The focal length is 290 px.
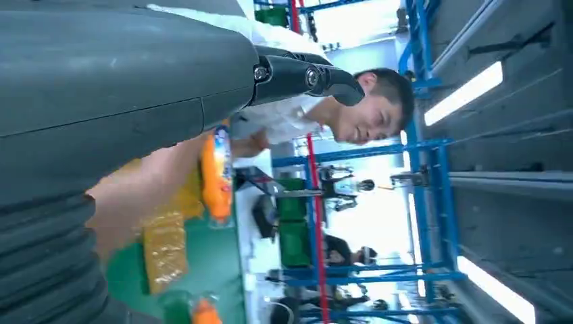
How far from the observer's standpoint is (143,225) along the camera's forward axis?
1.657 feet

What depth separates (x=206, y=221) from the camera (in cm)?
75.6
